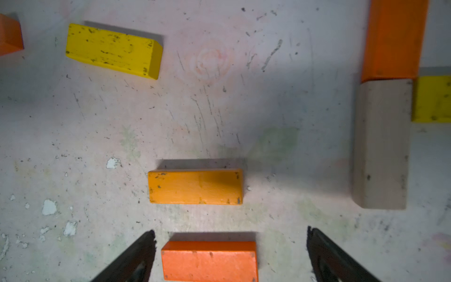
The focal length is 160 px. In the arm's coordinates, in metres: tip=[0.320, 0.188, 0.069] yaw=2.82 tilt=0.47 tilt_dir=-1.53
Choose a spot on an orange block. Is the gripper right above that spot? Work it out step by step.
Orange block: pixel (201, 261)
Spot straight below the gripper: (237, 208)
Error right in the image ≈ -0.033 m
Error up in the image ≈ -0.049 m
Image right, in the arm's axes = (cos(yaw), sin(yaw)) = (cos(2.82), sin(2.82)) = (-0.949, 0.316)
Image up, in the arm's axes = (-sin(yaw), cos(yaw)) = (-0.316, -0.949)
Move = error right * image right + error up * image up = -0.033 * (-0.949, 0.316) + (-0.049) * (-0.316, -0.949) = (0.047, 0.036) m
New position = tip + move = (0.320, 0.188) + (0.047, 0.036) = (0.367, 0.224) m
Distance to move = sqrt(0.047^2 + 0.036^2) = 0.059 m
Lined up (within 0.02 m)? 0.059 >= 0.02, so no
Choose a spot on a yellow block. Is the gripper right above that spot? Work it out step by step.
Yellow block: pixel (130, 54)
Spot straight below the gripper: (237, 208)
Error right in the image ≈ -0.097 m
Error up in the image ≈ 0.127 m
Image right, in the arm's axes = (cos(yaw), sin(yaw)) = (cos(2.82), sin(2.82)) = (-0.949, 0.316)
Image up, in the arm's axes = (-sin(yaw), cos(yaw)) = (-0.316, -0.949)
Move = error right * image right + error up * image up = -0.097 * (-0.949, 0.316) + 0.127 * (-0.316, -0.949) = (0.052, -0.151) m
New position = tip + move = (0.320, 0.188) + (0.052, -0.151) = (0.372, 0.037) m
Distance to move = sqrt(0.052^2 + (-0.151)^2) = 0.160 m
Lined up (within 0.02 m)? 0.160 >= 0.02, so no
